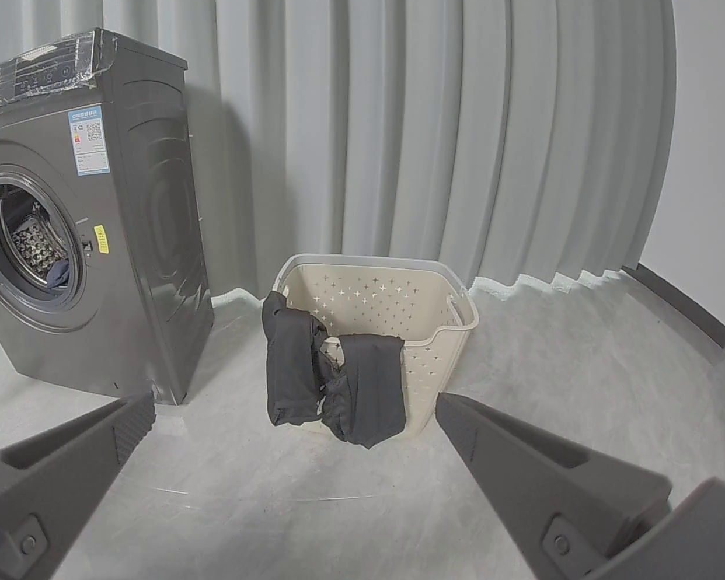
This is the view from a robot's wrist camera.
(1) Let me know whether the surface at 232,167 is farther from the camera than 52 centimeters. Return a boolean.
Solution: true
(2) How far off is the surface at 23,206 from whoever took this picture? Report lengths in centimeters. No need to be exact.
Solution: 49 centimeters
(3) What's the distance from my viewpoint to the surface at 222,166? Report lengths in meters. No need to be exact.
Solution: 0.89 meters
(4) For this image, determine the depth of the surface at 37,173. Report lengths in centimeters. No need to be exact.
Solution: 32 centimeters
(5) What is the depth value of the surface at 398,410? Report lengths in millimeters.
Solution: 572 millimeters
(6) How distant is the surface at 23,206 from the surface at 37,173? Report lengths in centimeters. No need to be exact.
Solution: 41 centimeters
